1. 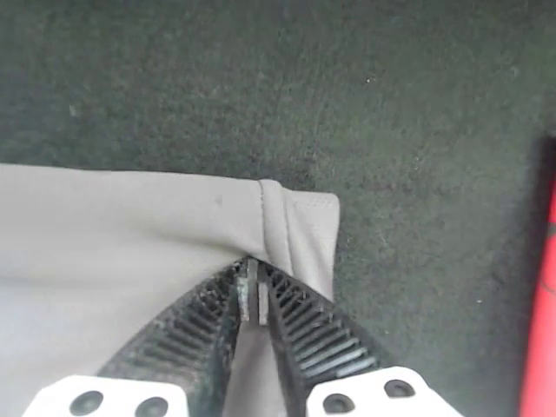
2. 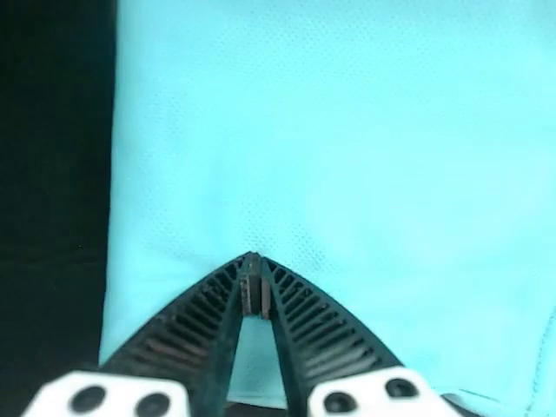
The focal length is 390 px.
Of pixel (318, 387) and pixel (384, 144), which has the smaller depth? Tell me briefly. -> Looks like pixel (318, 387).
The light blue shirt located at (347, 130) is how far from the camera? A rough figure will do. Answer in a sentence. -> Its depth is about 6 inches.
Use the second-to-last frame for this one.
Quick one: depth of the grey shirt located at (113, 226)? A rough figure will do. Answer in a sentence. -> Its depth is about 5 inches.
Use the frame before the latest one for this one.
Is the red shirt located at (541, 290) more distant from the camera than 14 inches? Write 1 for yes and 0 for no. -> 0
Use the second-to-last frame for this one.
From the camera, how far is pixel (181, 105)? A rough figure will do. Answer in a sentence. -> Its depth is about 6 inches.
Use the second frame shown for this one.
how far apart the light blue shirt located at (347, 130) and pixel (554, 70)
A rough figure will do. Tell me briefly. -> About 3 inches, straight-line.
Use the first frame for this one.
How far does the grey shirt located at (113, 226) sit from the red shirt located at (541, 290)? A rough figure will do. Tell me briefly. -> Estimated: 6 inches.
